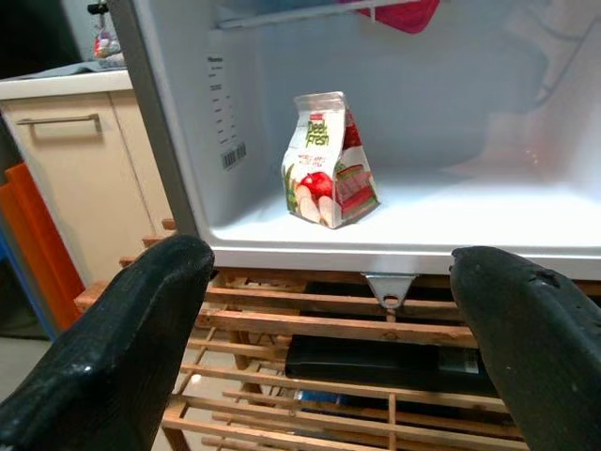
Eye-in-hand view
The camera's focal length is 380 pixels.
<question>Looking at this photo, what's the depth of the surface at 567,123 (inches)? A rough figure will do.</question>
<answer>around 15 in</answer>
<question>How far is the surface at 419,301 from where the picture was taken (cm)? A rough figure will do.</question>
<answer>around 34 cm</answer>
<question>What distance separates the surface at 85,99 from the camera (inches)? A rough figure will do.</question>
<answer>around 34 in</answer>
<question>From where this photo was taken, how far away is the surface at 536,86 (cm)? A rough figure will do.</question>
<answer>around 43 cm</answer>
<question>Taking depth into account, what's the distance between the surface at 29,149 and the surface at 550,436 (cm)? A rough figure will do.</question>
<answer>around 119 cm</answer>
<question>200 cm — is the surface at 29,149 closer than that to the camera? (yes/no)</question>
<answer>yes</answer>
